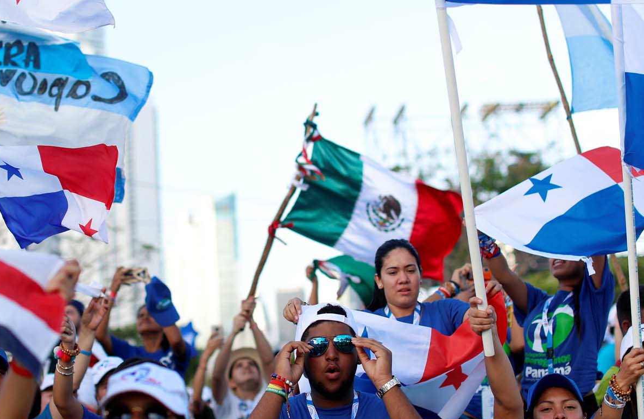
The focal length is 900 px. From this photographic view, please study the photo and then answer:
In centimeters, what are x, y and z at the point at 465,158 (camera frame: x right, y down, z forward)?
(67, -24, 423)

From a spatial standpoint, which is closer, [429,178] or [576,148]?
[576,148]

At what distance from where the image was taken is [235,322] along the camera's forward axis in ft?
23.7

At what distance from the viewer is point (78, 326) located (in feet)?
23.1

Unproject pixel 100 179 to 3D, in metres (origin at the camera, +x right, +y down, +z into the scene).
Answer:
(-1.66, -0.22, 6.74)

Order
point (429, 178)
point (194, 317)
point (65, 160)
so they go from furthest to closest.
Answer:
1. point (194, 317)
2. point (429, 178)
3. point (65, 160)

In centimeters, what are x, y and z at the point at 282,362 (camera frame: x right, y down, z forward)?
(-19, 74, 435)

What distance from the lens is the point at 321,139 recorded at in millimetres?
8316

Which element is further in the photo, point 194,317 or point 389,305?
point 194,317

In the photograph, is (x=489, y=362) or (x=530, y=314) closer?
(x=489, y=362)

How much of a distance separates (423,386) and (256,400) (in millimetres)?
3185

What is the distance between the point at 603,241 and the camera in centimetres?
567

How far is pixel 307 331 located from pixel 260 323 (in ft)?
75.0

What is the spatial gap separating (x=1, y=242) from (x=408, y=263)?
25709 millimetres

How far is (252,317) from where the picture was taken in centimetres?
707

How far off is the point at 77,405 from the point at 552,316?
10.3 ft

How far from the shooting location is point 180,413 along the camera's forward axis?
314 centimetres

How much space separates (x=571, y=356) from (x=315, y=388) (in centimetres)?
213

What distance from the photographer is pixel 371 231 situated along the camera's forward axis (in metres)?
8.19

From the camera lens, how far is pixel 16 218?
628 centimetres

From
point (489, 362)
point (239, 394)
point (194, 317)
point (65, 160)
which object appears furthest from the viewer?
point (194, 317)

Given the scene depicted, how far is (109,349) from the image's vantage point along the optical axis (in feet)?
23.7

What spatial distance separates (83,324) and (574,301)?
128 inches
